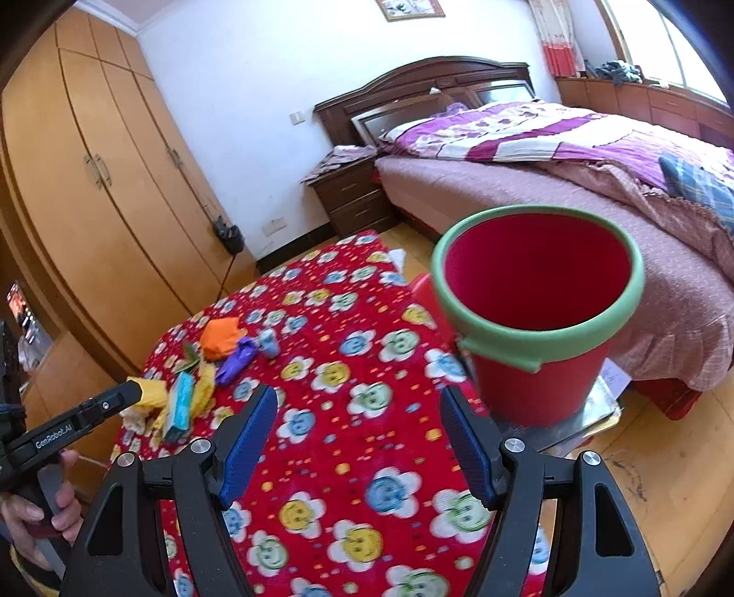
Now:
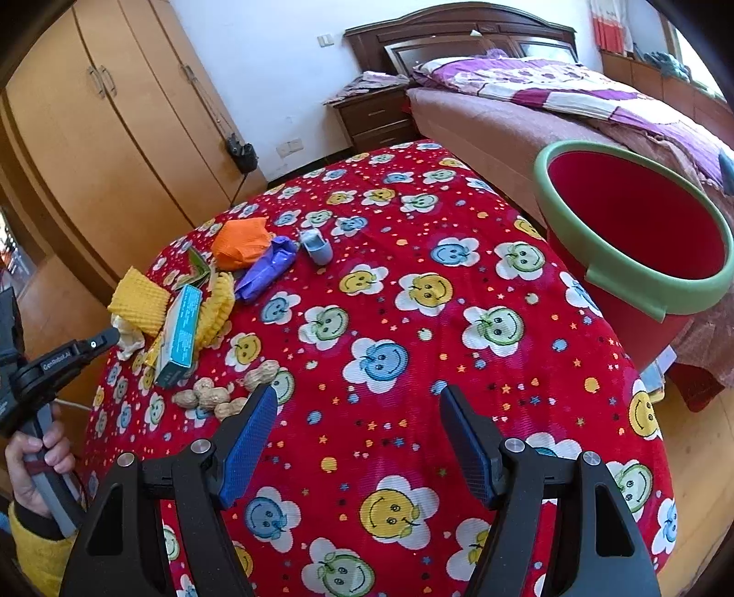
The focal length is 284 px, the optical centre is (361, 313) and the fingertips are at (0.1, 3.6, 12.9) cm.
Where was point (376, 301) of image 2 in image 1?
[302, 383]
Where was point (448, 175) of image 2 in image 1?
[370, 272]
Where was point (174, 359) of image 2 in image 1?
[176, 424]
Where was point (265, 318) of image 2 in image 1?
[236, 396]
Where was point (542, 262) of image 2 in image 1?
[414, 345]
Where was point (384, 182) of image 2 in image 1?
[323, 282]
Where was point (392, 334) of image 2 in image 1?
[308, 406]
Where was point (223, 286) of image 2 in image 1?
[207, 374]
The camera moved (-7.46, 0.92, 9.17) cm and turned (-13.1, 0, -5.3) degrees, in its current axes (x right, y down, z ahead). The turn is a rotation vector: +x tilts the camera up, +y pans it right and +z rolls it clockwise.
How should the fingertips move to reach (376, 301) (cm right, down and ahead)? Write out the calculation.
In image 1: (302, 383)
Lens distortion: small
Without the rotation = (302, 383) rotated by (13.1, 0, 5.3) degrees = (300, 311)
Shift in x = 300 - 376 = -76 px
Pixels from centre = 300 - 361 = -61 px
Depth = (focal length * move right - pixels from centre * move ahead) / shift = (284 * (-7.46) - (-61) * 9.17) / (-76) = (-2118.64 - (-559.37)) / (-76) = -1559.27 / (-76) = 20.5 cm
Right of the camera = (x - centre x) * depth / focal length = (376 - 361) * 20.5 / 284 = 1.1 cm
Down from the camera = (y - centre y) * depth / focal length = (301 - 313) * 20.5 / 284 = -0.9 cm
From the fingertips = (right, down, depth) - fingertips = (1.1, -0.9, 20.5) - (0.1, 3.6, 12.9) = (1.0, -4.5, 7.6) cm
If I closed now, would that point be between the fingertips? no
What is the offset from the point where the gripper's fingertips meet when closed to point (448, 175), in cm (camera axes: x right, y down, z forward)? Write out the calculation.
In image 1: (370, 272)
Lens distortion: too large to triangulate
Depth ~ 27.3 cm
Right of the camera ~ 9.6 cm
Down from the camera ~ -15.1 cm
From the fingertips = (right, down, depth) - fingertips = (9.6, -15.1, 27.3) - (0.1, 3.6, 12.9) = (9.5, -18.7, 14.4) cm
If I closed now, would that point be between the fingertips? no
